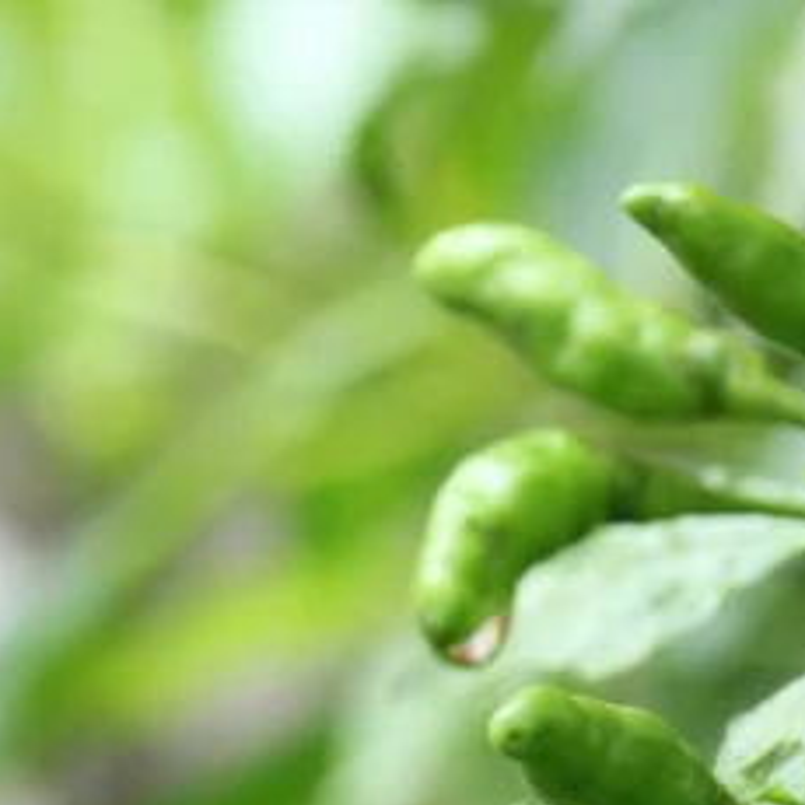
A gripper closing on the curved green pepper at <582, 323> needs an opening of about 0.011 m.
At its longest, the curved green pepper at <582, 323> measures roughly 0.031 m.
